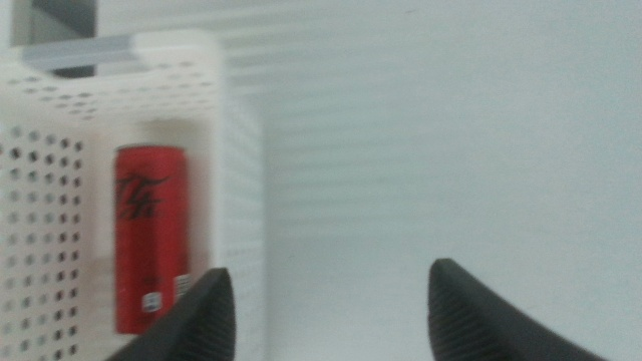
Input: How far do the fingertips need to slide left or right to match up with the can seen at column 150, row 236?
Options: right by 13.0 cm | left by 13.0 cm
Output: left by 13.0 cm
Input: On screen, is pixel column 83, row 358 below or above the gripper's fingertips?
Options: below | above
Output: below
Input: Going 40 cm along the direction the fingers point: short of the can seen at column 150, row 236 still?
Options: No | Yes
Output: No
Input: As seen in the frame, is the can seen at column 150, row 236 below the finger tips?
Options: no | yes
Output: no
